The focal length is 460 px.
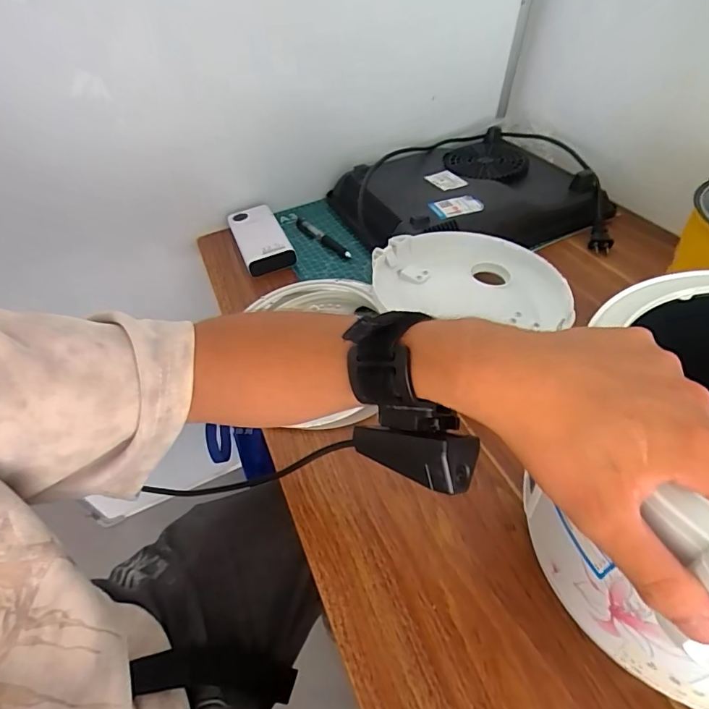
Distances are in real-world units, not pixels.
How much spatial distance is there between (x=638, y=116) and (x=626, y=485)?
2.866 ft

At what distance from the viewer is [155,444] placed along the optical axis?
30.5cm

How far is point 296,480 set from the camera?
1.320 feet

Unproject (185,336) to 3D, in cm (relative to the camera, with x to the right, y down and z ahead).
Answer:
(-11.2, -1.2, 30.2)

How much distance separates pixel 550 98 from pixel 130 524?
51.88 inches

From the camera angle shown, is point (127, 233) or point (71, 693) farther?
point (127, 233)

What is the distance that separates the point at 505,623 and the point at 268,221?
0.577 meters

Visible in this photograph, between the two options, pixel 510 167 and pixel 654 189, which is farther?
pixel 654 189

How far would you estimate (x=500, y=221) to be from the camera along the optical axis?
606 mm

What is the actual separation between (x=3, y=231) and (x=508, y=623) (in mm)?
1629

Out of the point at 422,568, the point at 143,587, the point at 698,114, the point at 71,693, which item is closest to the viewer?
the point at 71,693

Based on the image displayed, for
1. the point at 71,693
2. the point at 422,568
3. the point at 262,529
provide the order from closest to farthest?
the point at 71,693, the point at 422,568, the point at 262,529

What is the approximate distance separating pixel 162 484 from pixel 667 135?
1.377 metres

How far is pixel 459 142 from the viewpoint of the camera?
2.549 feet

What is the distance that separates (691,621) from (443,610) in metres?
0.176

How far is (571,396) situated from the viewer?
0.193 metres

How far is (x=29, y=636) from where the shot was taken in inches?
9.99

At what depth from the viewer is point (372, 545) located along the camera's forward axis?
0.356 metres

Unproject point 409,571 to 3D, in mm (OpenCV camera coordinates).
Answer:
(40, 161, 339)

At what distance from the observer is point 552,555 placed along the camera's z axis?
0.937 ft

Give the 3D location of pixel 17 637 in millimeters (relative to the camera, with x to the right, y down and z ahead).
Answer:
(-182, 152, 247)

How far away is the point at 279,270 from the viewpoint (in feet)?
2.083

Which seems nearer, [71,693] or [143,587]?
[71,693]
